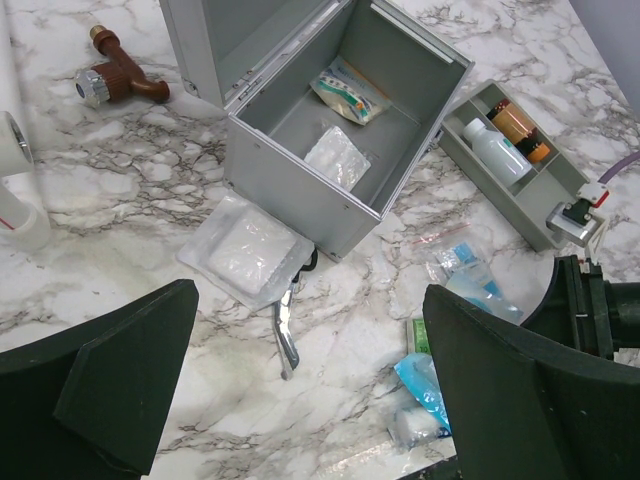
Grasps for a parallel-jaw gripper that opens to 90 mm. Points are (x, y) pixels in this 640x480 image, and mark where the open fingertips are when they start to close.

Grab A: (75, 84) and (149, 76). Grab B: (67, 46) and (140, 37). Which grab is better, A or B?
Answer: A

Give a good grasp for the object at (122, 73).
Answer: [[74, 81], [149, 72]]

